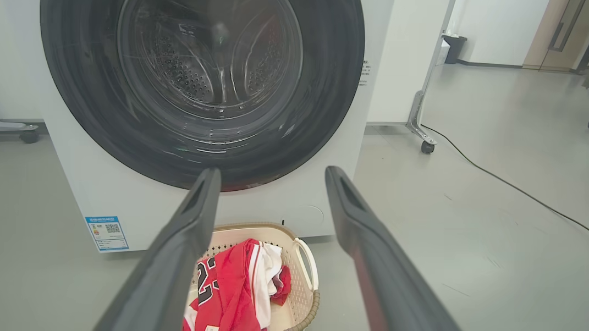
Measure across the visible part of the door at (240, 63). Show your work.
Physical span: about 42.4 cm
Endpoints: (48, 63), (361, 63)
Apparent span = 361 - 48 = 313 px
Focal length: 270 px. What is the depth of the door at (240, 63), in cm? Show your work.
Depth = focal length * physical span / apparent span = 270 * 42.4 / 313 = 36.6 cm
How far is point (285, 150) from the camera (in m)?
0.463
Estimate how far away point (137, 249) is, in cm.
57.2
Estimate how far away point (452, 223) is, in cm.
80.9
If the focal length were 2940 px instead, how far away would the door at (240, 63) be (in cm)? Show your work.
Depth = focal length * physical span / apparent span = 2940 * 42.4 / 313 = 398.3 cm
